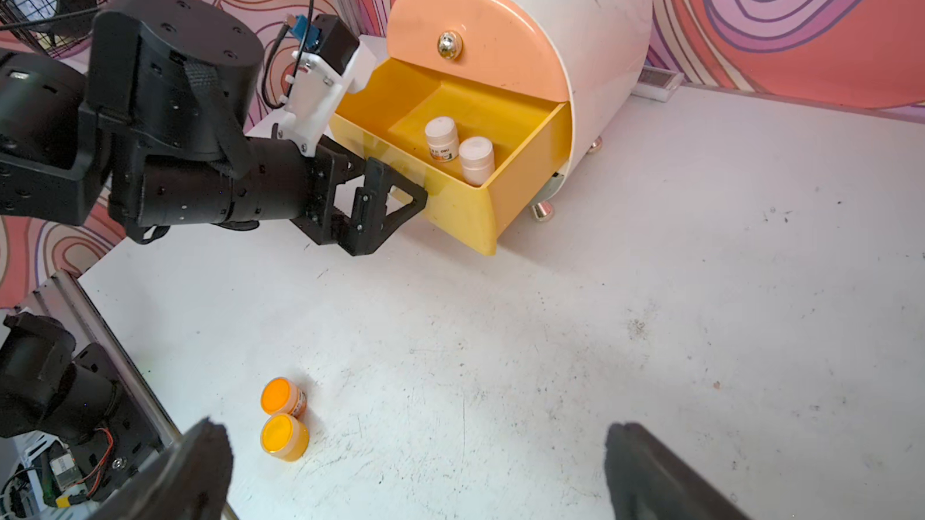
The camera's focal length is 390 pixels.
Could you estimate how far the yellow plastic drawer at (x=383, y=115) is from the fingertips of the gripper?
435 mm
